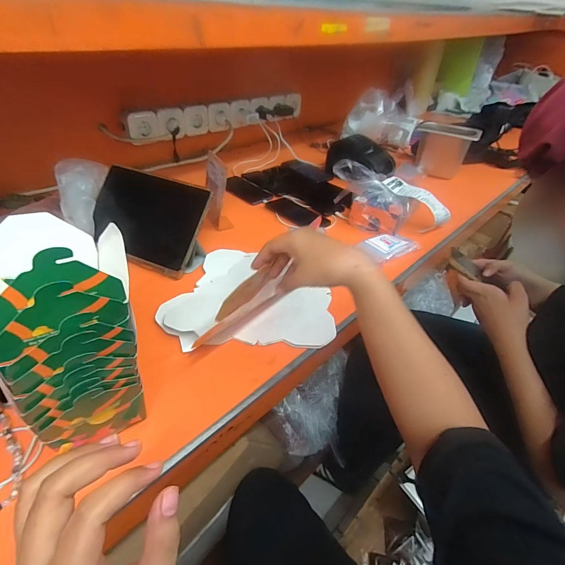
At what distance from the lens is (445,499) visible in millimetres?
262

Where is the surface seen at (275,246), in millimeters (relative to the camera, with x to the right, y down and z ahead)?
(-8, -42, 391)

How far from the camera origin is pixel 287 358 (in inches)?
19.45

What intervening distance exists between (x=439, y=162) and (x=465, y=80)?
1.284m

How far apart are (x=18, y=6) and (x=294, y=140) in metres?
1.011

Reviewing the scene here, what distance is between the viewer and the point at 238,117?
1.065 meters

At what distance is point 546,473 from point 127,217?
2.887 ft

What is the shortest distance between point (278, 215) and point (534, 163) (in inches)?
20.54

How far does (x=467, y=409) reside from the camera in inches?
13.45

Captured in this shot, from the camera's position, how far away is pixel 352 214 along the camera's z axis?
0.797 metres

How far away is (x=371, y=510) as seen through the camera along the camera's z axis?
66.9cm

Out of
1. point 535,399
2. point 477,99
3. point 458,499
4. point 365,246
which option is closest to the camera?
point 458,499

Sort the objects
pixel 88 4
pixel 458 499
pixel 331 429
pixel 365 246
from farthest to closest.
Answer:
pixel 331 429
pixel 365 246
pixel 88 4
pixel 458 499

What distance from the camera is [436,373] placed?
33.8 centimetres

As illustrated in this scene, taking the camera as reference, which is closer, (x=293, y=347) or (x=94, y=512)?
(x=94, y=512)

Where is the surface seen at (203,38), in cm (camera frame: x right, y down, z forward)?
(-13.3, -40.9, 55.5)

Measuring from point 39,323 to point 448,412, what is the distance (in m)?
0.375

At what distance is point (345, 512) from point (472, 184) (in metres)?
1.300

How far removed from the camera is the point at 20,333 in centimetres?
24.5

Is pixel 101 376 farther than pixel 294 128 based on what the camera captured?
No

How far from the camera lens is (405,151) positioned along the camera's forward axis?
1232mm

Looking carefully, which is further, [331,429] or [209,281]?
[331,429]

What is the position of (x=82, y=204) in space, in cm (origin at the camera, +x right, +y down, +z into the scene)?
(-38.1, -14.8, 63.1)
